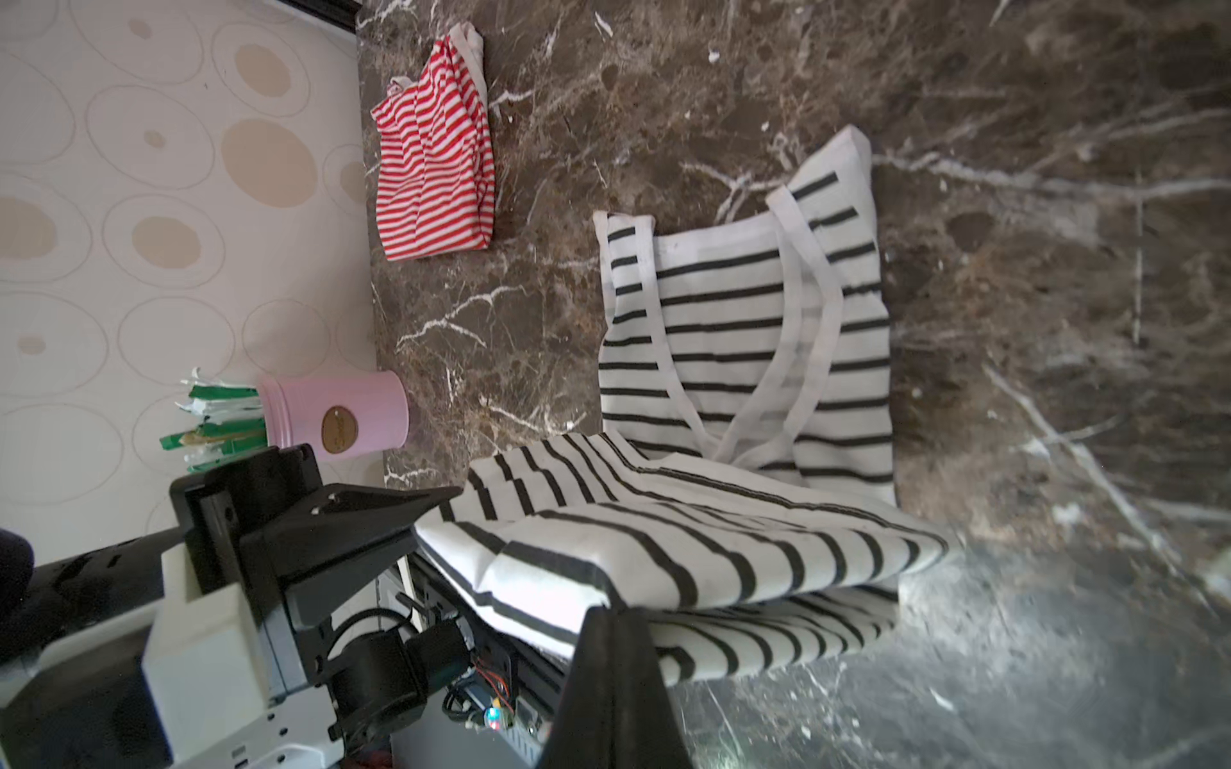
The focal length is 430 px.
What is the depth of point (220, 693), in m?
0.120
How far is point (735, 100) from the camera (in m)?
0.253
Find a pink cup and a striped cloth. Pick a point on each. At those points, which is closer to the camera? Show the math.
Pink cup: at (348, 414), depth ≈ 54.2 cm
Striped cloth: at (438, 166), depth ≈ 43.4 cm
Compare the depths: 43.4 < 54.2
Answer: striped cloth
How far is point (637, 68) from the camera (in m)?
0.296
